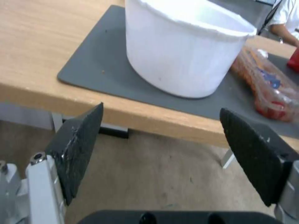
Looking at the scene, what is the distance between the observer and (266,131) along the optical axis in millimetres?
90

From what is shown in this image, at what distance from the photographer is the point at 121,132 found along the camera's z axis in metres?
1.136

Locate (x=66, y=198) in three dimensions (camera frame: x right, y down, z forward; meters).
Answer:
(-0.043, 0.034, 0.079)

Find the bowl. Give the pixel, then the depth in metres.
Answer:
(183,52), 0.202 metres

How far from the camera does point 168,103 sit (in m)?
0.240

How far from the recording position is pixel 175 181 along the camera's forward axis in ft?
3.304

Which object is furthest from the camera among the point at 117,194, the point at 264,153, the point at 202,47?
the point at 117,194

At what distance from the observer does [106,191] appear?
0.877 m

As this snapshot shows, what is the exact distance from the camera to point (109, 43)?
0.317 meters

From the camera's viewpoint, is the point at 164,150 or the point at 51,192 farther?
the point at 164,150

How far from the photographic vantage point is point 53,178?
0.232 feet

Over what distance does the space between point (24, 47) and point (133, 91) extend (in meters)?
0.191

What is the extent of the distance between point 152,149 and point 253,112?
910 millimetres

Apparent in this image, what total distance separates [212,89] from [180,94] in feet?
0.205

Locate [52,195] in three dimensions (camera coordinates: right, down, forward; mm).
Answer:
(-40, 26, 62)

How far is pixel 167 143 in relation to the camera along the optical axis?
1.225 metres

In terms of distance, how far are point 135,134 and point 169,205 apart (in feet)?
1.562

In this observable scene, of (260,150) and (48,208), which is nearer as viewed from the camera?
(48,208)
